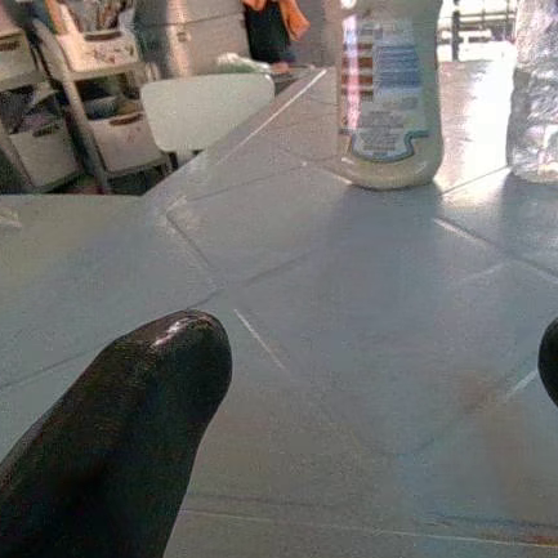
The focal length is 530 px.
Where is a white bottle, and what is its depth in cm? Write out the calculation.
Location: (391, 142)
Edge pixels: (337, 94), (438, 94)
Apparent span = 438 - 337 = 101 px
True span ≈ 5.4 cm
Distance = focal length * true span / apparent span = 530 * 5.4 / 101 = 28.3 cm
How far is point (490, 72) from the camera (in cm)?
61.2
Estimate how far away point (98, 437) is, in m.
0.063
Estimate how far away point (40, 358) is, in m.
0.180
